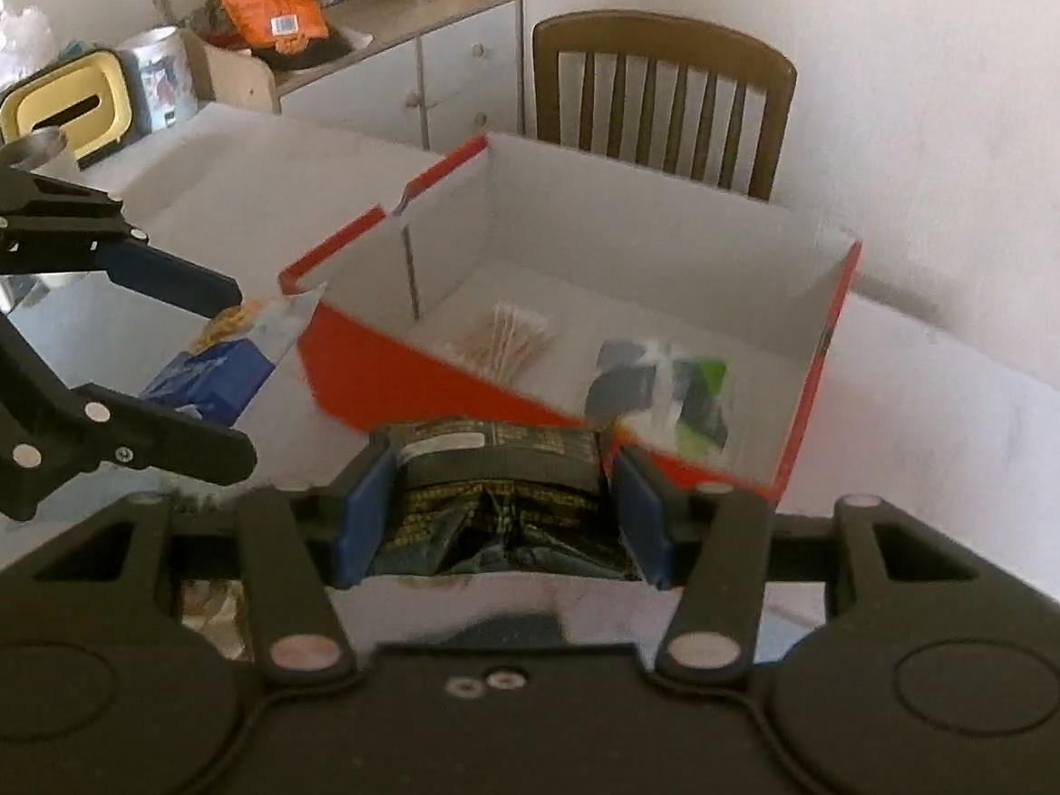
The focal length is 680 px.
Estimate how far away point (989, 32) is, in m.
0.779
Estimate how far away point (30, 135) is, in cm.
51.5
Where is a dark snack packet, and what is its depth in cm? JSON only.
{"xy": [489, 497], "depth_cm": 13.6}
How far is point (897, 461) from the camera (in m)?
0.374
